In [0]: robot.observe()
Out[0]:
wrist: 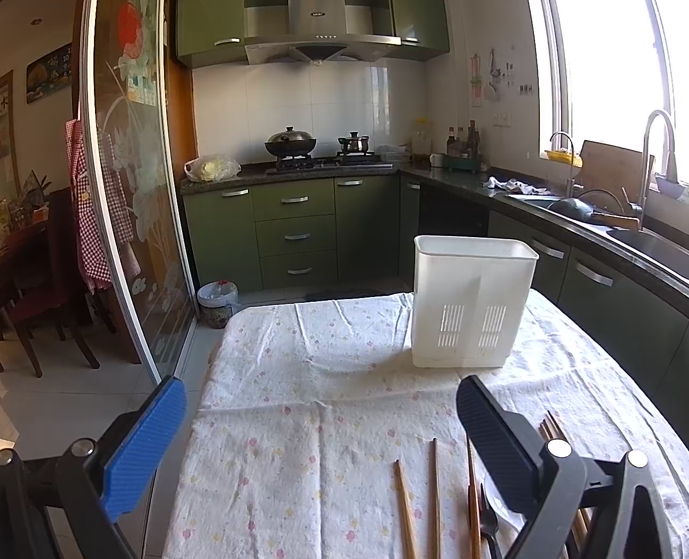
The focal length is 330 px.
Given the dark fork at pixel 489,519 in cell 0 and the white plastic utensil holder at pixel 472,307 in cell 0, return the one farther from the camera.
The white plastic utensil holder.

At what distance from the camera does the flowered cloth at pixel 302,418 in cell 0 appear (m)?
Around 0.332 m.

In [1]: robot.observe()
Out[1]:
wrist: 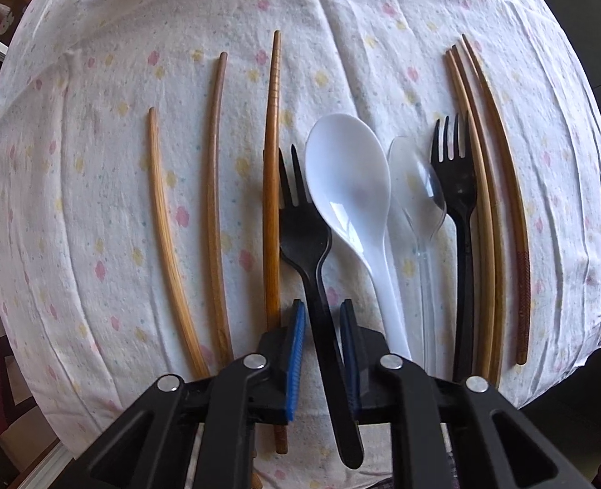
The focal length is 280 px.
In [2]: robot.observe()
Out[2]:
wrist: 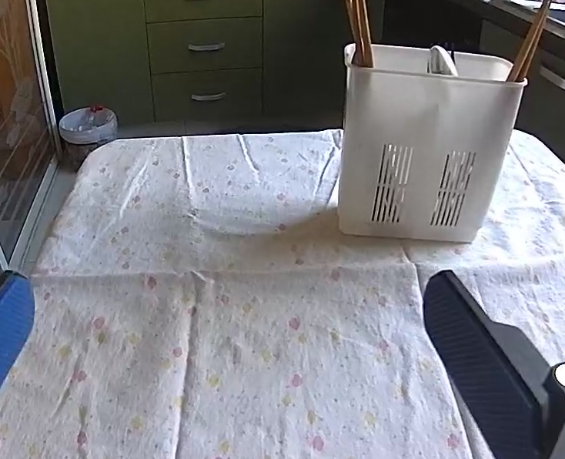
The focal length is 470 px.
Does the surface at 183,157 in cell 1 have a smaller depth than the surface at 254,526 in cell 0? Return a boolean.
True

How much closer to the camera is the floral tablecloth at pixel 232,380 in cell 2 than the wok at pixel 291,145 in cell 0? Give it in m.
1.522 m.

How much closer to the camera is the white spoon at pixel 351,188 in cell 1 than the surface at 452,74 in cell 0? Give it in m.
1.730 m.

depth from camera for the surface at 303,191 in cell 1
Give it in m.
Around 0.126 m.

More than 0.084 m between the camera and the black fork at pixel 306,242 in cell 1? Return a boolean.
True

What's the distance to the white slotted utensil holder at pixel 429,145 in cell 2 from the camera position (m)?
Around 0.357 m.

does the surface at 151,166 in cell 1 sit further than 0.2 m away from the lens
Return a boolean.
False

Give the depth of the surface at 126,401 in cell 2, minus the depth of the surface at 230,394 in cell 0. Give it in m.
-0.079 m.

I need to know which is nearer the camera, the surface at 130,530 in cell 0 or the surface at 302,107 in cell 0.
The surface at 130,530 in cell 0.

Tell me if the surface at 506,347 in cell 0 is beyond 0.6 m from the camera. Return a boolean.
False

